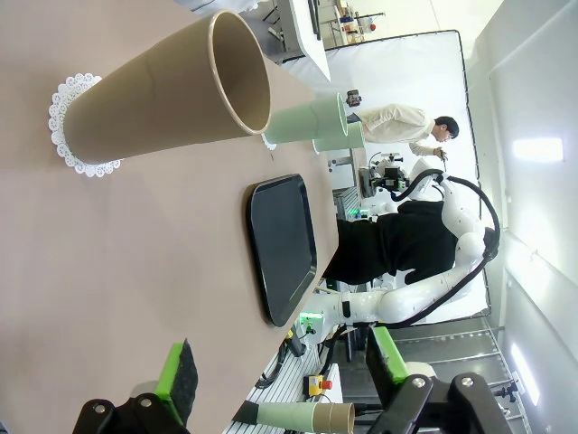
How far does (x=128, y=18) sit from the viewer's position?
287 mm

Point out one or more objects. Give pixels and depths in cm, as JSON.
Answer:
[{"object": "lacy white coaster", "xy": [66, 100], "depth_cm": 22.0}, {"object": "brown cup", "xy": [172, 90], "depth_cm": 17.1}, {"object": "table", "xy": [109, 272], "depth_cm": 26.0}]

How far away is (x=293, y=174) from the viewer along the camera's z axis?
74.5 cm

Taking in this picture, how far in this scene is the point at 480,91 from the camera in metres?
3.323

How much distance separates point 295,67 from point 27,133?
3.693m

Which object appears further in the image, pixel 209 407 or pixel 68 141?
pixel 209 407

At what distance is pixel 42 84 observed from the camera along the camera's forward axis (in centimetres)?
19.6

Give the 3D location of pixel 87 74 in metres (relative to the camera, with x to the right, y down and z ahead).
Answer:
(-0.180, -0.136, 0.241)

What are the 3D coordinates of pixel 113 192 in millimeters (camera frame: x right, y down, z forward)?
(-157, -28, 273)

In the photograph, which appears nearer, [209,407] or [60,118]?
[60,118]

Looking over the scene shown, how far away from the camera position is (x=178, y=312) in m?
0.344

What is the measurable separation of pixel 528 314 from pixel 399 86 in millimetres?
2819

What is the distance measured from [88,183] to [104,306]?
10.7cm

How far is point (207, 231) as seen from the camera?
16.58 inches

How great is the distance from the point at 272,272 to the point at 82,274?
0.396 m

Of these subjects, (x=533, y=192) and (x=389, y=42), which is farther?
(x=389, y=42)

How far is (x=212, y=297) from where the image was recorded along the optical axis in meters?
0.414

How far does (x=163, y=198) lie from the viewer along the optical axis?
0.343 meters
